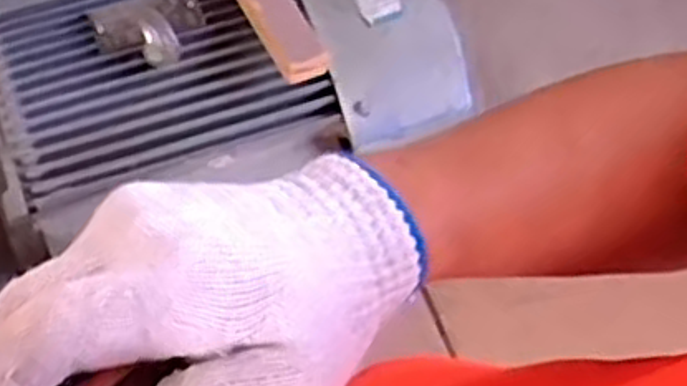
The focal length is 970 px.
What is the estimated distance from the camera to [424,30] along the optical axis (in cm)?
76.9

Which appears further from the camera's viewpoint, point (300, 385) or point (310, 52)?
point (310, 52)

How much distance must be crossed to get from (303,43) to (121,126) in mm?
145

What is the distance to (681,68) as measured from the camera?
1.441 ft

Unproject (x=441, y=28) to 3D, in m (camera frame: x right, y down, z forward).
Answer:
(0.073, -0.128, 0.772)

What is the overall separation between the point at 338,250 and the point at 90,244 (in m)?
0.09

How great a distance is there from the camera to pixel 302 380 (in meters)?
0.30

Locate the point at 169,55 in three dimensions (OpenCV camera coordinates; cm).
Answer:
(-12.6, -10.0, 69.2)

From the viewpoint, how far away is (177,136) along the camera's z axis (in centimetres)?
70.6

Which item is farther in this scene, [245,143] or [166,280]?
[245,143]

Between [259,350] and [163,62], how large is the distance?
42.9 centimetres

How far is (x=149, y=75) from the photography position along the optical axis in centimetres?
69.4

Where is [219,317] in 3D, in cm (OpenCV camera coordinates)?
(-3.8, 3.8, 29.4)

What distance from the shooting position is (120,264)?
294 millimetres

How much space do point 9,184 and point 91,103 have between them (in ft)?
0.28

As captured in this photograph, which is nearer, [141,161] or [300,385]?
[300,385]

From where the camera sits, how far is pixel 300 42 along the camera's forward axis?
0.69 m

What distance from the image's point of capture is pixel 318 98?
0.73 metres

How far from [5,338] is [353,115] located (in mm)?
476

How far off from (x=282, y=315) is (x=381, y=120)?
45.1 centimetres

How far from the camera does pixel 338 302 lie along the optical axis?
1.068 feet
